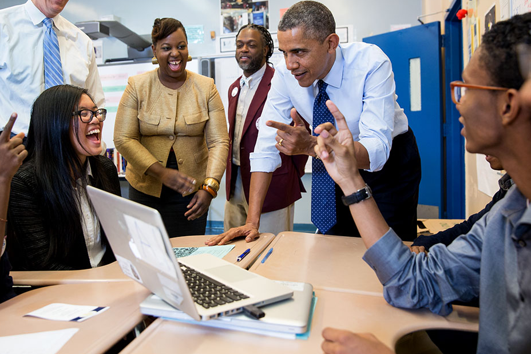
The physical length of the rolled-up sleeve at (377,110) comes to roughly 0.377 m.
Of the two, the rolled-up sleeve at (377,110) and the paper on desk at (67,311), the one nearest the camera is the paper on desk.
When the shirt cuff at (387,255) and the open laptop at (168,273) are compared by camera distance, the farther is the shirt cuff.
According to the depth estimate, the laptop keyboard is 1.146 m from the camera.
